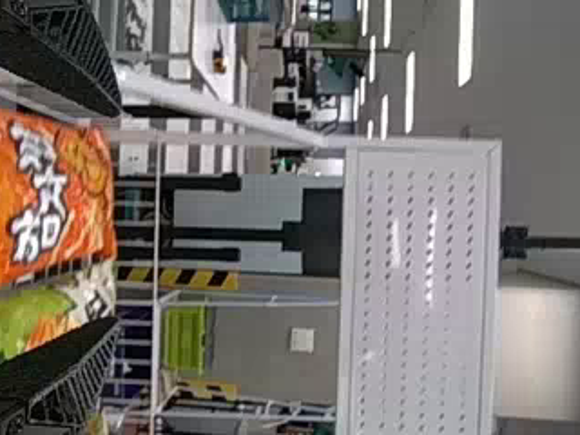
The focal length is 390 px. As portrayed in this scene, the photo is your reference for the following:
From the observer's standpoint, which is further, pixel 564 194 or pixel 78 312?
pixel 564 194

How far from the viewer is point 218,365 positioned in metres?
2.242

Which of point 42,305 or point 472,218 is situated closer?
point 42,305

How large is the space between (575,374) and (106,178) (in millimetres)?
2496

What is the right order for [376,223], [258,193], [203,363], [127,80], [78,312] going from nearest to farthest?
[127,80] → [78,312] → [376,223] → [203,363] → [258,193]

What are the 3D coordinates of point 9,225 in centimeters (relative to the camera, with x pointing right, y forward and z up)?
(-23.4, 31.7, -0.7)

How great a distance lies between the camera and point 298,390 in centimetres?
218.9

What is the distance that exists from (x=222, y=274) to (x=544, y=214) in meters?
2.038

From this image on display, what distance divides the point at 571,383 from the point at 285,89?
26.297 feet

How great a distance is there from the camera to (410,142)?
0.491 m

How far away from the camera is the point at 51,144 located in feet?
1.211

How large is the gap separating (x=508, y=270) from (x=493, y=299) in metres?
2.383

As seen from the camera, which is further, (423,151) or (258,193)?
(258,193)

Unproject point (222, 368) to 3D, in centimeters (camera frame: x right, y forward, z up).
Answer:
(-39.1, 223.9, -86.9)

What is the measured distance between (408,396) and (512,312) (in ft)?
6.307

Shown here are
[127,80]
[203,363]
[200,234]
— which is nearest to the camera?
[127,80]

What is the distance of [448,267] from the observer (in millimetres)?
494

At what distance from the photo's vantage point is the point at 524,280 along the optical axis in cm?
232.3

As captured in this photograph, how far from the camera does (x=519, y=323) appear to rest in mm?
2097

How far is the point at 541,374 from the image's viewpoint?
2.082 metres

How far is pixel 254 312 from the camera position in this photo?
2.230 meters

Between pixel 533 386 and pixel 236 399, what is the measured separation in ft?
5.226

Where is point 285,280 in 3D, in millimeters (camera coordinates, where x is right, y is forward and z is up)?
(-27, 2229, -354)
